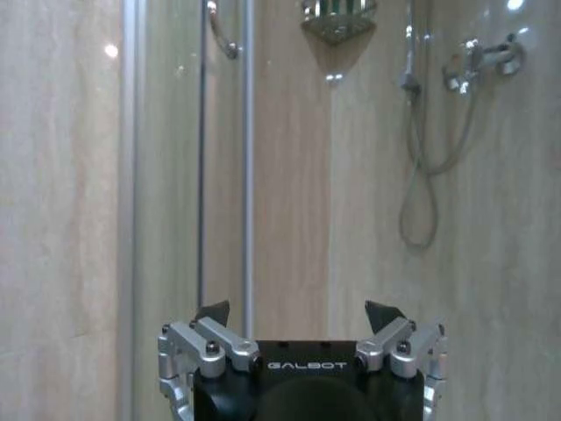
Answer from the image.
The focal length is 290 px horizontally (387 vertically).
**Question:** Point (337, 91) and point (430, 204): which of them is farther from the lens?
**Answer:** Point (337, 91).

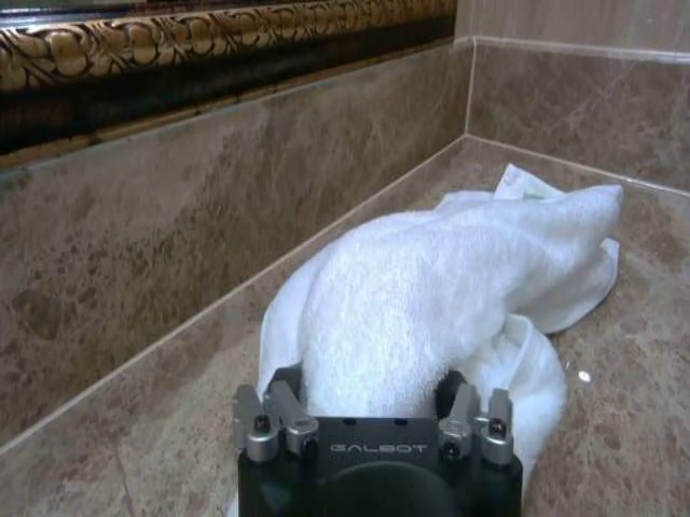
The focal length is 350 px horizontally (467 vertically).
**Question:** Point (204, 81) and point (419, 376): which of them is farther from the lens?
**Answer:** Point (204, 81).

